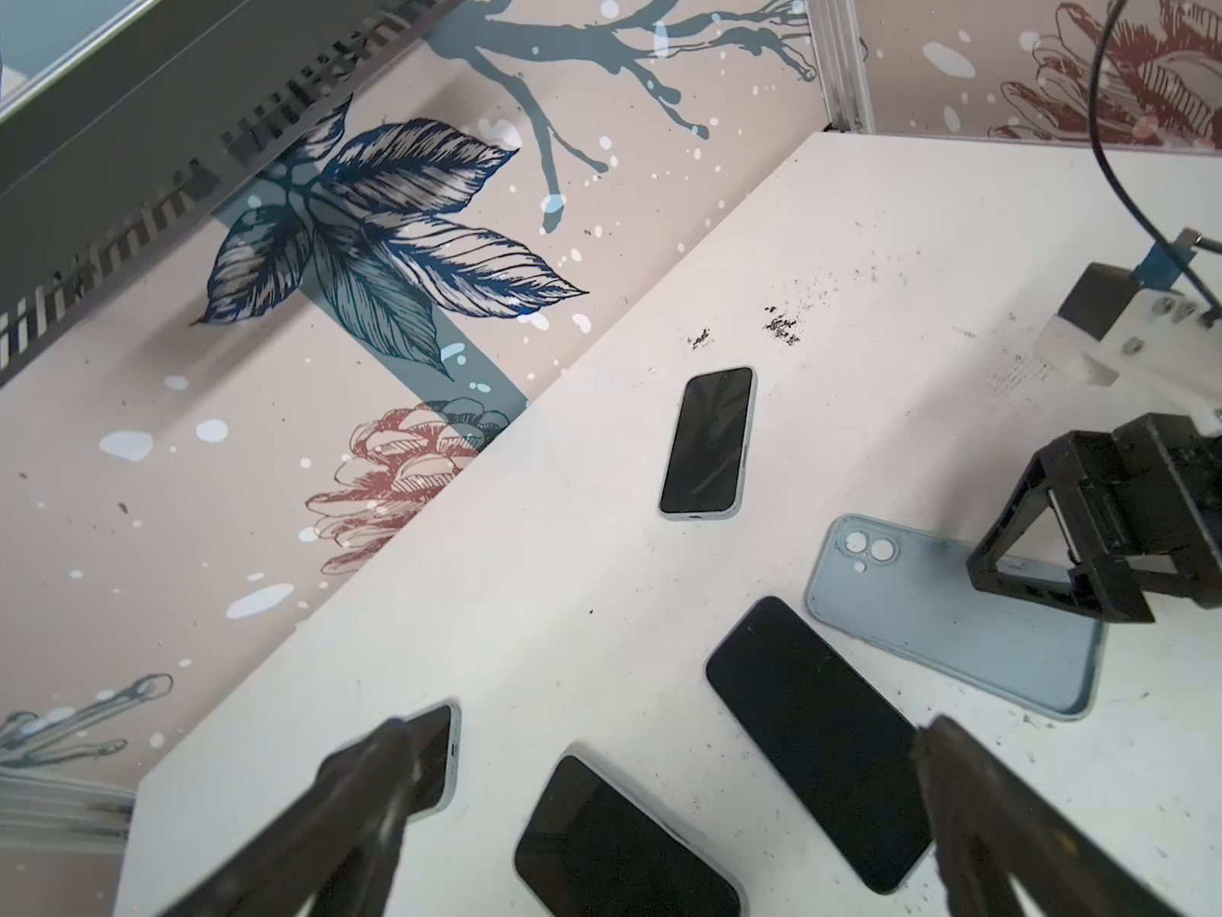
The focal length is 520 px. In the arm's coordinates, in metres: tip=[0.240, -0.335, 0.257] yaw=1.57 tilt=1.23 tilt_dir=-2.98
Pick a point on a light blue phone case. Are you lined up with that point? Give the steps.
Light blue phone case: at (1024, 651)
Where the gripper would land if lowered straight down: (866, 866)
Error right in the image: about 0.106 m
Error up in the image: about 0.084 m
Image right, in the arm's axes = (cos(yaw), sin(yaw)) = (cos(1.57), sin(1.57)) = (0.001, 1.000)
Image up, in the arm's axes = (-sin(yaw), cos(yaw)) = (-1.000, 0.001)
Move = error right * image right + error up * image up = 0.106 * (0.001, 1.000) + 0.084 * (-1.000, 0.001) = (-0.084, 0.106) m
Goal = tip + move = (0.240, -0.335) + (-0.084, 0.106) = (0.156, -0.229) m
Distance to move = sqrt((-0.084)^2 + 0.106^2) = 0.135 m
Lined up (within 0.02 m)? 0.135 >= 0.02, so no
